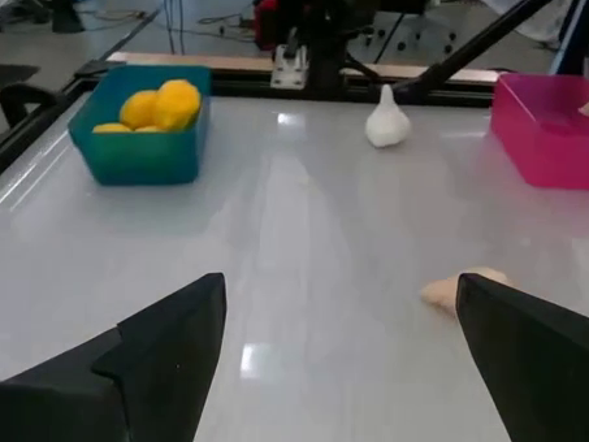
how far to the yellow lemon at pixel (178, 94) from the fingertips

The yellow lemon at pixel (178, 94) is 15.6 inches away.

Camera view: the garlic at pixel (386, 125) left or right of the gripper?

Right, I think.

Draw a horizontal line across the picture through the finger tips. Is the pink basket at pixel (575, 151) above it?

Yes.

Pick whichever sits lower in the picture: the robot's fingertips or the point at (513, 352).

In the picture, the point at (513, 352) appears lower than the robot's fingertips.

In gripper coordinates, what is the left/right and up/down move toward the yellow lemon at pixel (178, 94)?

To center the yellow lemon at pixel (178, 94) on the tool axis, the gripper moves 5.7 inches to the left and 1.4 inches up.

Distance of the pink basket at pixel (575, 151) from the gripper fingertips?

It measures 17.6 inches.

